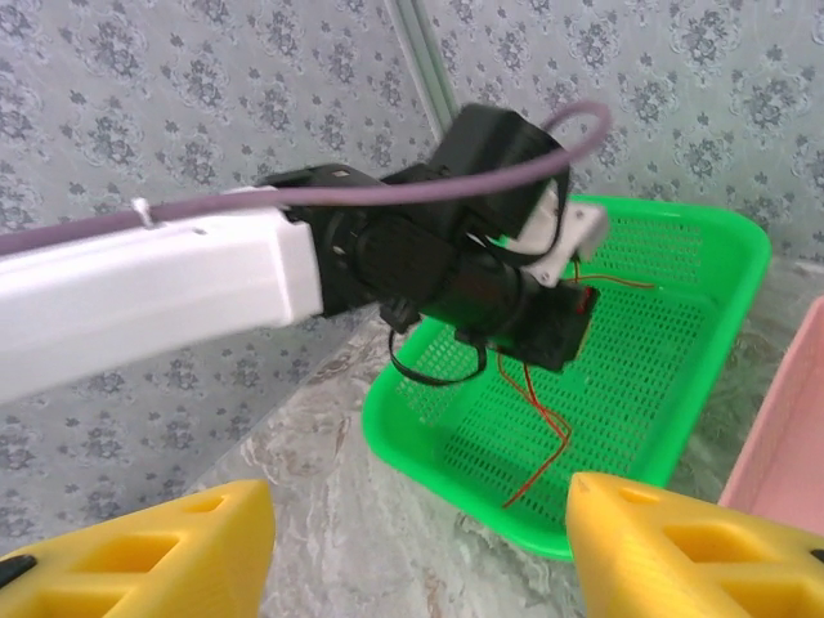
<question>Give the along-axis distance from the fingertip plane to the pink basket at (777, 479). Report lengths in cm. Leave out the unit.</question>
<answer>22.7</answer>
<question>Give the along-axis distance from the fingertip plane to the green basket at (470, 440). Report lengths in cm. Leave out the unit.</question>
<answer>34.0</answer>
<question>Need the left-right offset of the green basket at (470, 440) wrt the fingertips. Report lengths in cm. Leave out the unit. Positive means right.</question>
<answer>5.9</answer>
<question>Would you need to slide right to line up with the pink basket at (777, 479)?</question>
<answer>Yes.</answer>
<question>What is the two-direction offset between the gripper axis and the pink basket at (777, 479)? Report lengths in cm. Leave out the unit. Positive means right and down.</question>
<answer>(28.6, 21.6)</answer>
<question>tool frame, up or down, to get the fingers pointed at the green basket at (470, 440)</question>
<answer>down</answer>
